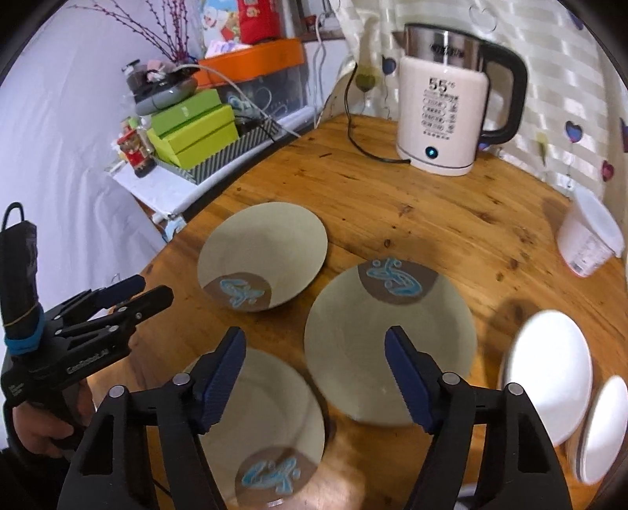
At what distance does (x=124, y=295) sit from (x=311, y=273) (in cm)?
19.1

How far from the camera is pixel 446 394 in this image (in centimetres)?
6.4

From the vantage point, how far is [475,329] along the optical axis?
191 millimetres

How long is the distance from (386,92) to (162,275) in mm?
556

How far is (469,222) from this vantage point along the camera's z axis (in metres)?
0.266

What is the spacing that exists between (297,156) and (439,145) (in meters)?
0.243

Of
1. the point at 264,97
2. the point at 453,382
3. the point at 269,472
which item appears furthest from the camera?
the point at 264,97

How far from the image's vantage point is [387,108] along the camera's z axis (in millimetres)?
446

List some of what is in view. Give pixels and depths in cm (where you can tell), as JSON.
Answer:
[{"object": "white tub", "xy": [588, 235]}, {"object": "white electric kettle", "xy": [443, 118], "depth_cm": 25.4}]

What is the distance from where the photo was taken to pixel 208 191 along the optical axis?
427 millimetres

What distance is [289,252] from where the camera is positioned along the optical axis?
0.262 m

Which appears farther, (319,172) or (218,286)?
(319,172)

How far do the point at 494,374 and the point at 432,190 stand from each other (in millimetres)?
257

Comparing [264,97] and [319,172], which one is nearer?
[319,172]

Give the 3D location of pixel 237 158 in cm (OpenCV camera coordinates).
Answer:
(-15.7, -22.3, 44.6)

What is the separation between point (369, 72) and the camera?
1.363ft

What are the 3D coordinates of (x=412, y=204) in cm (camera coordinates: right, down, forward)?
(13.1, -8.3, 29.4)

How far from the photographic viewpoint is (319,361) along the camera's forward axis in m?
0.185
